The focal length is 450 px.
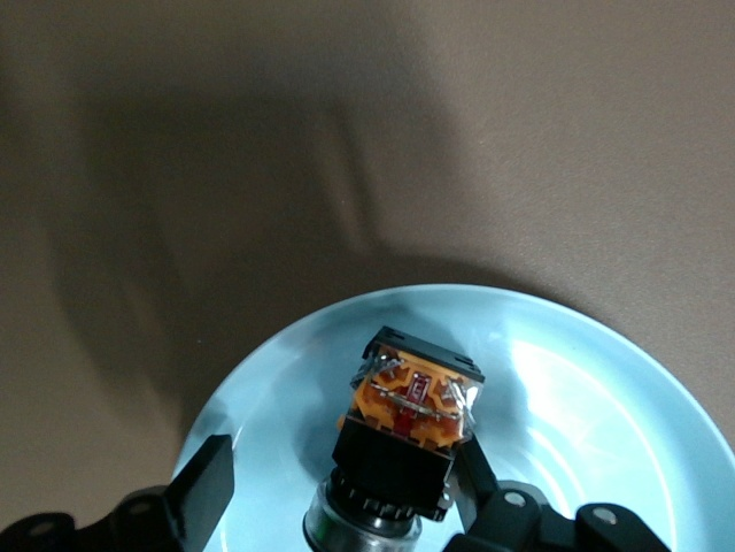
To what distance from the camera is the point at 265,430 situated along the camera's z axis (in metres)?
0.152

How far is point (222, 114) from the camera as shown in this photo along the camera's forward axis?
0.490 ft

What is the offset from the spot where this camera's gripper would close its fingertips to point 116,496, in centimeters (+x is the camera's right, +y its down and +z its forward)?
(-8.6, 1.9, 0.2)

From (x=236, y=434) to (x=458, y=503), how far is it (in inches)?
3.03

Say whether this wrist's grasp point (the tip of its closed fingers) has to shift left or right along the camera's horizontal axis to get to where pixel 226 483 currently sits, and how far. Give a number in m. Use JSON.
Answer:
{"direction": "left", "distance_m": 0.038}

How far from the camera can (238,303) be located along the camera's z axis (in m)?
0.154

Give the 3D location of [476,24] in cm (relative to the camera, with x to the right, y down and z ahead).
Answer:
(3.3, -8.0, 13.8)

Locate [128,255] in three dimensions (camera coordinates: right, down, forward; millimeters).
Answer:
(-87, -9, 157)

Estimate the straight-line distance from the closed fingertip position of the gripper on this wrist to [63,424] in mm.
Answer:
106

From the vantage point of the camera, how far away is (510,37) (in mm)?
137

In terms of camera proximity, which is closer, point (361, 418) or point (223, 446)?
point (361, 418)

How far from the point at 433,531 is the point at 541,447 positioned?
0.154 feet

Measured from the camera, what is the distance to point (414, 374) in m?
0.124

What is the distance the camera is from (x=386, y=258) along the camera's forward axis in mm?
147

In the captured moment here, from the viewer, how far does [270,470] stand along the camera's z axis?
154 millimetres

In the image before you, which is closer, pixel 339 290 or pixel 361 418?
pixel 361 418

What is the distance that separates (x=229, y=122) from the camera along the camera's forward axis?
149 mm

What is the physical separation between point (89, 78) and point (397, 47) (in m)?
0.108

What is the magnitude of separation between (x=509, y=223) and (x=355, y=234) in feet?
0.163

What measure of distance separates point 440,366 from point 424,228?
0.046 meters

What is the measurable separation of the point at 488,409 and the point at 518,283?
4.2 cm

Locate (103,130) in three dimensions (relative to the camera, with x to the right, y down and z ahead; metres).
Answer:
(-0.094, -0.053, 0.155)

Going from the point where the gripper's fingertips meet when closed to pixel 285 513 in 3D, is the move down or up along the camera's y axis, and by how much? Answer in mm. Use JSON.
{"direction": "down", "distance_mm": 19}

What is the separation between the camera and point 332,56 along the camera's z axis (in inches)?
5.66
